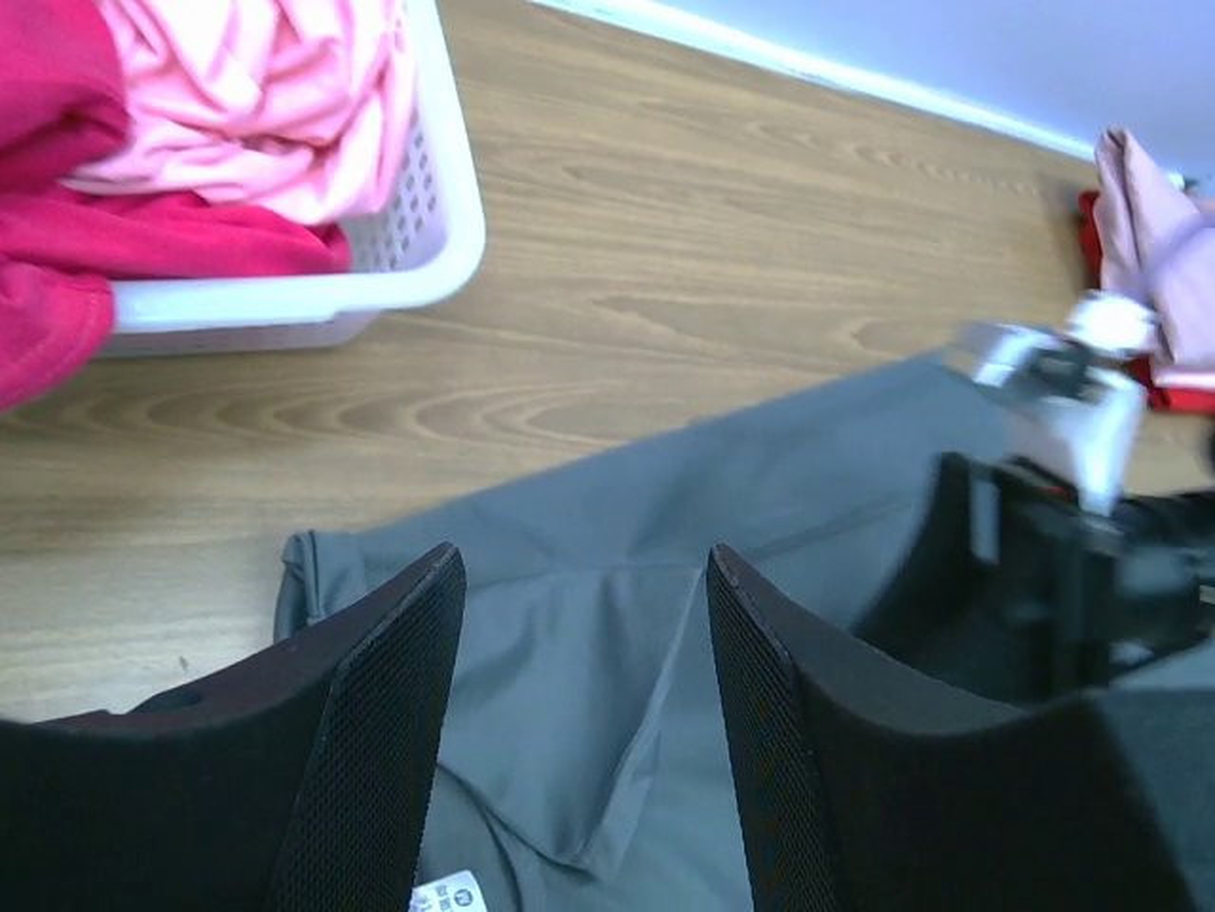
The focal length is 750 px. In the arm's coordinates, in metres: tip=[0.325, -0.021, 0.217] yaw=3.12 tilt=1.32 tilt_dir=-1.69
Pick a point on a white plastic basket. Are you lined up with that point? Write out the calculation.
White plastic basket: at (420, 247)
Going straight down, the gripper lands at: (421, 689)
Gap right in the picture: about -0.031 m
Gap up in the picture: about 0.163 m
Picture right, in the arm's axes = (cos(yaw), sin(yaw)) = (cos(3.12), sin(3.12)) = (-1.000, 0.022)
Picture up, in the arm's axes = (-sin(yaw), cos(yaw)) = (-0.022, -1.000)
Move = gap right * picture right + gap up * picture up = -0.031 * (-1.000, 0.022) + 0.163 * (-0.022, -1.000) = (0.027, -0.164) m
Target = tip + move = (0.325, -0.021) + (0.027, -0.164) = (0.352, -0.185) m
Distance to move = sqrt(0.027^2 + (-0.164)^2) = 0.166 m
Lined up (within 0.02 m)? 0.166 >= 0.02, so no
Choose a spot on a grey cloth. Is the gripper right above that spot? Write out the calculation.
Grey cloth: at (583, 789)
Going straight down, the gripper lands at: (421, 689)
Gap right in the picture: about 0.072 m
Gap up in the picture: about -0.038 m
Picture right, in the arm's axes = (cos(yaw), sin(yaw)) = (cos(3.12), sin(3.12)) = (-1.000, 0.022)
Picture up, in the arm's axes = (-sin(yaw), cos(yaw)) = (-0.022, -1.000)
Move = gap right * picture right + gap up * picture up = 0.072 * (-1.000, 0.022) + (-0.038) * (-0.022, -1.000) = (-0.071, 0.040) m
Target = tip + move = (0.325, -0.021) + (-0.071, 0.040) = (0.254, 0.019) m
Distance to move = sqrt((-0.071)^2 + 0.040^2) = 0.081 m
Lined up (within 0.02 m)? 0.081 >= 0.02, so no
